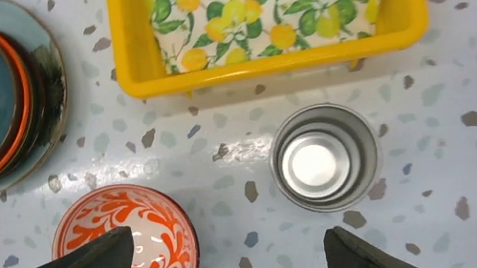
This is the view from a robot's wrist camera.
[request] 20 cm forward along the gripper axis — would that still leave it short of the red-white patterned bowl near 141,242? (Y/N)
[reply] N
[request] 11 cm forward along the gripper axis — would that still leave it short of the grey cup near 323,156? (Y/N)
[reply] Y
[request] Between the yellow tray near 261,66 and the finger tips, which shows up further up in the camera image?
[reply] the yellow tray near 261,66
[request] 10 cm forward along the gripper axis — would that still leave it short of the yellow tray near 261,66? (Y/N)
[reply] Y
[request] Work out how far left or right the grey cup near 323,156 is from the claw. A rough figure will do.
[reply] 9 cm to the right
